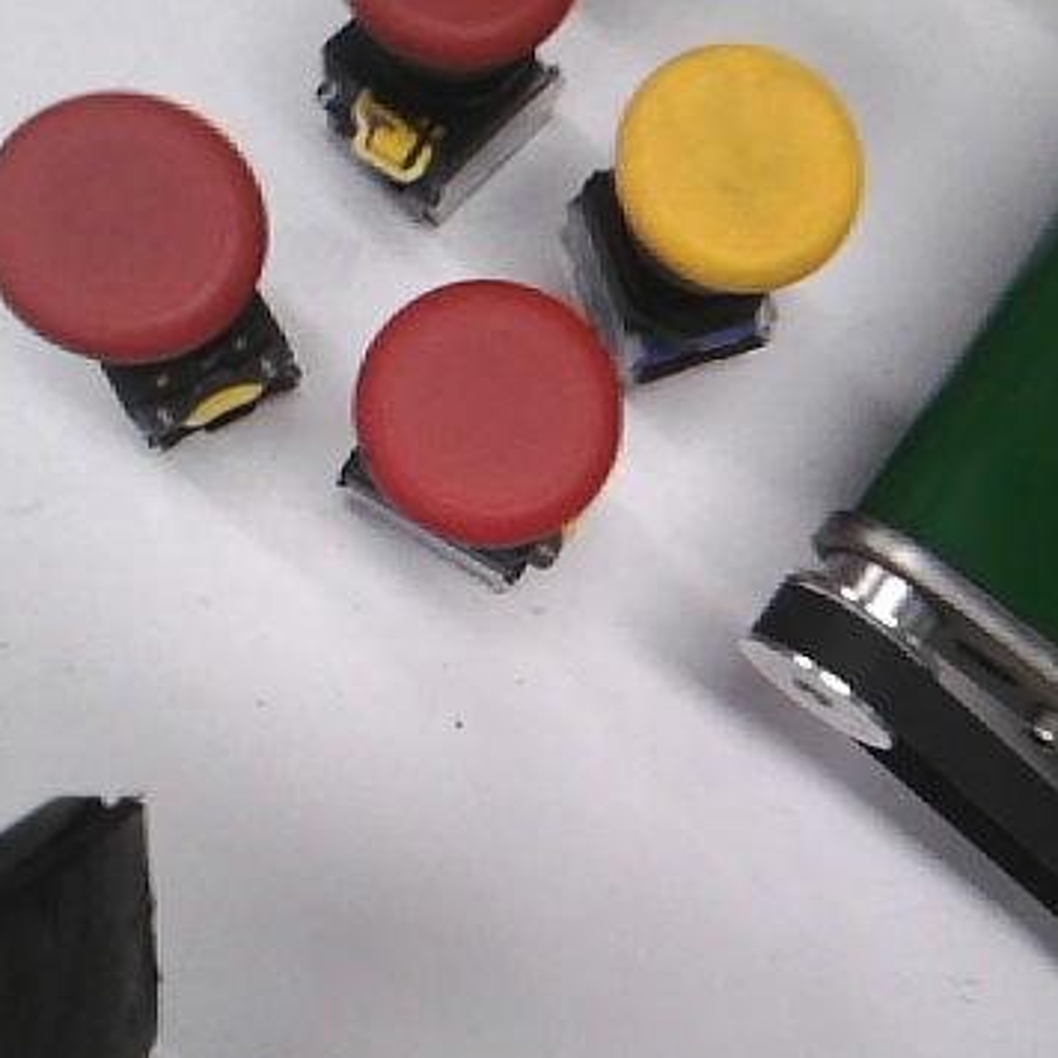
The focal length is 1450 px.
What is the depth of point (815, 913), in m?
0.281
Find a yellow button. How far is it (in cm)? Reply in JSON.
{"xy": [738, 147], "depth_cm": 22.0}
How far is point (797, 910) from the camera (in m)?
0.280
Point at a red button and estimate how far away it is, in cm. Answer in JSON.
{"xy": [117, 212], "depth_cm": 20.1}
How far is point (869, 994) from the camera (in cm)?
28.1
